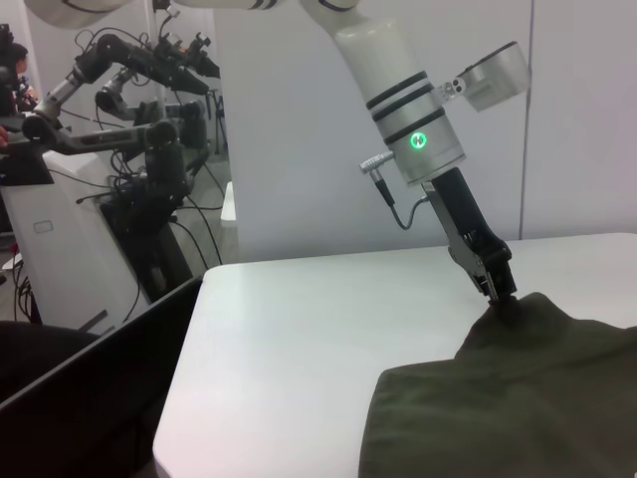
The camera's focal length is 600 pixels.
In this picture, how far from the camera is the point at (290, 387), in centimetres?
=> The camera is 51.7 cm from the point at (290, 387).
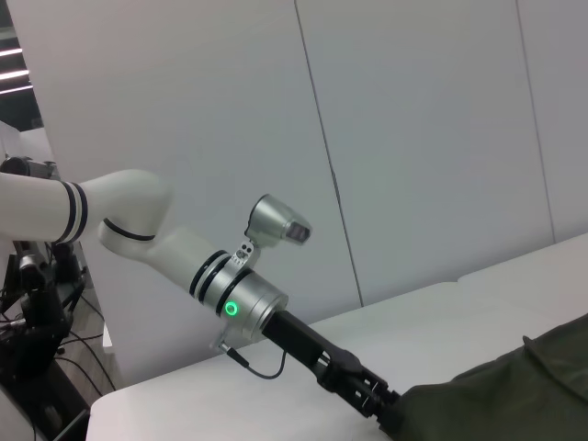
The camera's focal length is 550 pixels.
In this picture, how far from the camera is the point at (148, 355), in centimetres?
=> The camera is 85.6 cm from the point at (148, 355).
